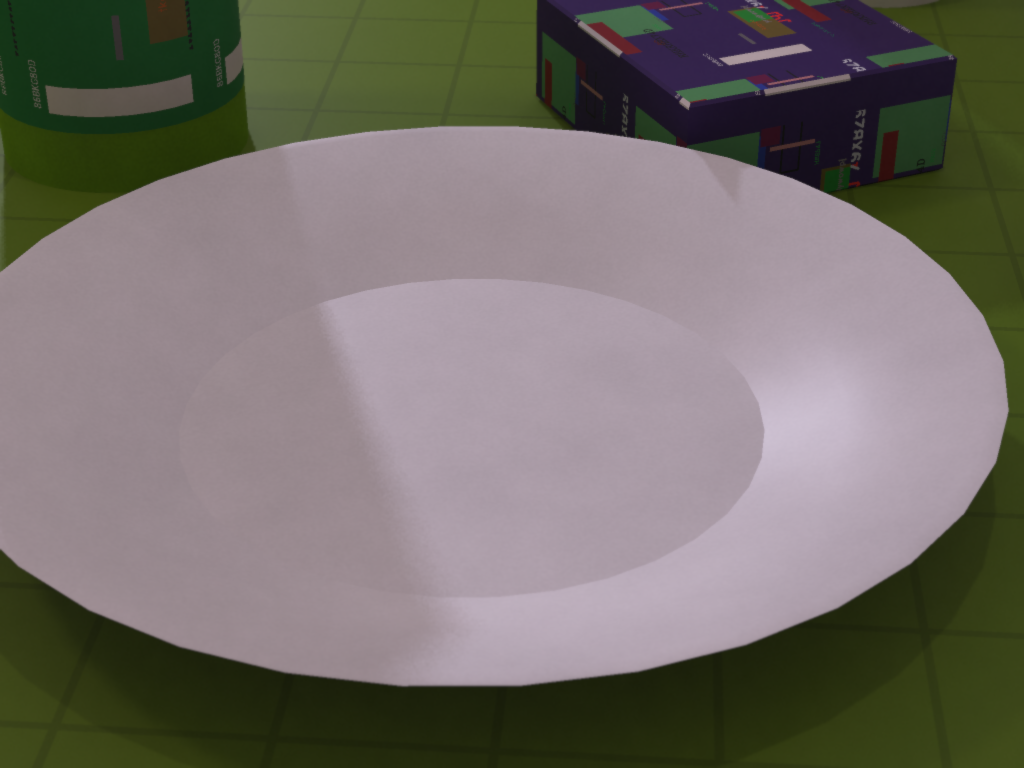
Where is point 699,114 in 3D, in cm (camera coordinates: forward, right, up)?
(41.0, 4.1, 5.9)

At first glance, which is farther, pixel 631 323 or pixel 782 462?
pixel 631 323

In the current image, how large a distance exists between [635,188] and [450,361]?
6.7cm

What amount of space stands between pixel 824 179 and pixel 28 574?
0.212m

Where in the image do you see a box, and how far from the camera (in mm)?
[753,83], 418 mm

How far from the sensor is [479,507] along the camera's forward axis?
0.323 m

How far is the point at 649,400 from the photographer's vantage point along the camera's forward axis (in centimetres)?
35.2

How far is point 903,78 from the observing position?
42.9 centimetres

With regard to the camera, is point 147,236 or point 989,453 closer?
point 989,453

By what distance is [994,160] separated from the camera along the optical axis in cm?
45.3

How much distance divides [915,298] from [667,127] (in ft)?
0.285

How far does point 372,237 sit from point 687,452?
97mm

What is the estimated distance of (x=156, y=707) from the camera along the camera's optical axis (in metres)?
0.285

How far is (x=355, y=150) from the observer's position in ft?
1.350

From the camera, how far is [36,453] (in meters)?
0.317

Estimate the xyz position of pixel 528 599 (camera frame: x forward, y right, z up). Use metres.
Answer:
(0.299, 0.003, -0.035)

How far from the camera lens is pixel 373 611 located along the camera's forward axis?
0.291 metres

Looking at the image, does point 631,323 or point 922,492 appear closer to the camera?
point 922,492
